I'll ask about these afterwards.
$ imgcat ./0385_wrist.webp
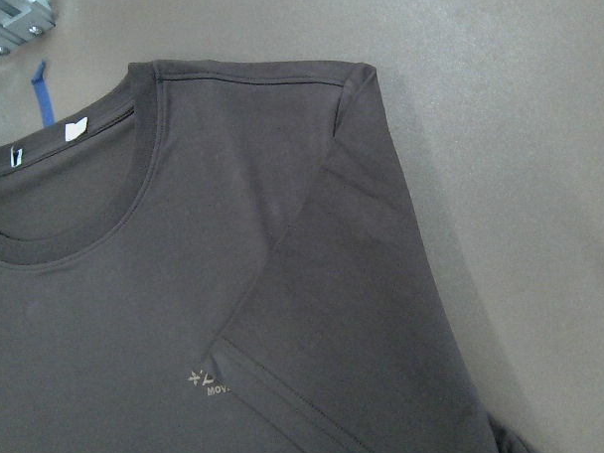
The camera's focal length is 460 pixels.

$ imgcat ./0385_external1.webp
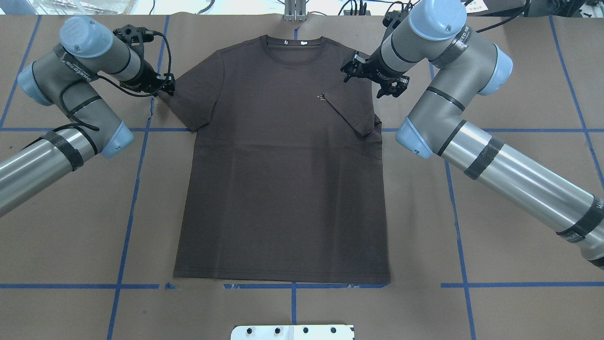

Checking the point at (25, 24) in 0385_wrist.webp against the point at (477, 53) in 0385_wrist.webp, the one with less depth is the point at (477, 53) in 0385_wrist.webp.
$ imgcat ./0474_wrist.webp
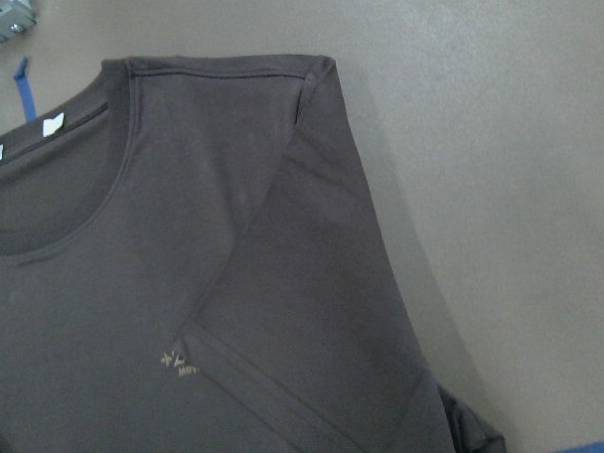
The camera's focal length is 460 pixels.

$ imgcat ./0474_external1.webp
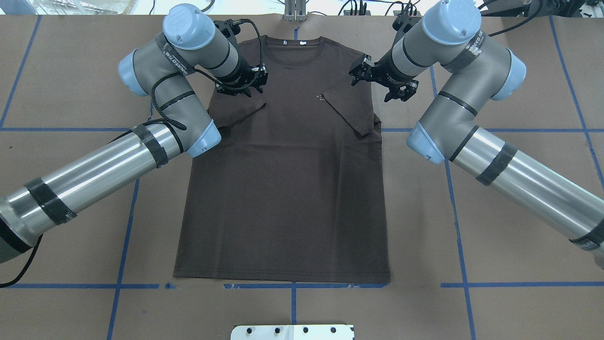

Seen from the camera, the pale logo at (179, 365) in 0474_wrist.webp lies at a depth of 28.3 cm.
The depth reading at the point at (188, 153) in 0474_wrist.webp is 29.8 cm.
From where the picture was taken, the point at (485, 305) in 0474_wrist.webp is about 23.8 cm away.
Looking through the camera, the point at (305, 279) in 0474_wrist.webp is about 26.4 cm away.
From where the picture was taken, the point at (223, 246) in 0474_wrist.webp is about 28.3 cm away.
